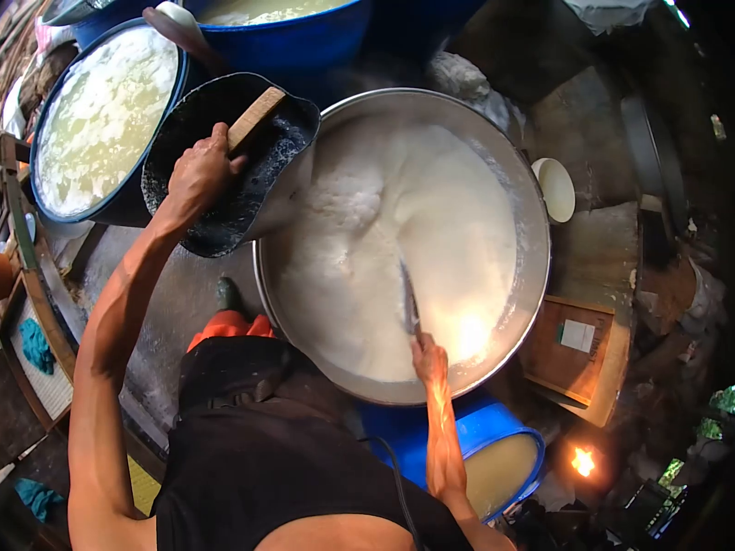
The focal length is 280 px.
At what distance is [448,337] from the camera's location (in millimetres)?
815

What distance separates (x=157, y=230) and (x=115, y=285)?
8.4cm

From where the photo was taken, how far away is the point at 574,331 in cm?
126.7

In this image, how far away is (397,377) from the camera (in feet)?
2.488

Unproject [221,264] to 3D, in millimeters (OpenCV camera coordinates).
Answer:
(-717, -57, 1250)

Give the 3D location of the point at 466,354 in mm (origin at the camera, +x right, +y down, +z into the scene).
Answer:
(315, 245, 821)

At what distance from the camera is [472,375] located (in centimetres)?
72.8

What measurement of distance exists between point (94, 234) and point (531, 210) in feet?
6.508

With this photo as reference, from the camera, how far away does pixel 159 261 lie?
0.275 meters

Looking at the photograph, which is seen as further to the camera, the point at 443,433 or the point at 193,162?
the point at 443,433

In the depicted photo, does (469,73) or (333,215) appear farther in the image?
(469,73)

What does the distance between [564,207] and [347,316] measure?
1.150 m

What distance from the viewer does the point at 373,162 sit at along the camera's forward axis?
0.700 meters

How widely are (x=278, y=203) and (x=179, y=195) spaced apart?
6.08 inches

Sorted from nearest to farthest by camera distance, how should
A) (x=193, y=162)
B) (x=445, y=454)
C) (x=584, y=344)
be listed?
1. (x=193, y=162)
2. (x=445, y=454)
3. (x=584, y=344)

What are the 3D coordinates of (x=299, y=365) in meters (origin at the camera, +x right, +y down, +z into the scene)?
(-0.121, 0.162, 0.476)

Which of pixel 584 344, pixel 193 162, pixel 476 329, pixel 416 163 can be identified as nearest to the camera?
pixel 193 162

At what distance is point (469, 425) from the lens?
2.434 feet

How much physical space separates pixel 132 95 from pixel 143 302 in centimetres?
50.9

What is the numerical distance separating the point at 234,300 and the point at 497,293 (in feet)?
3.787

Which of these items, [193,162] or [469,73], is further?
[469,73]

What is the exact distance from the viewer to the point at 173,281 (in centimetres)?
120.5

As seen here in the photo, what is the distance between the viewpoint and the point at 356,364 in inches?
28.43
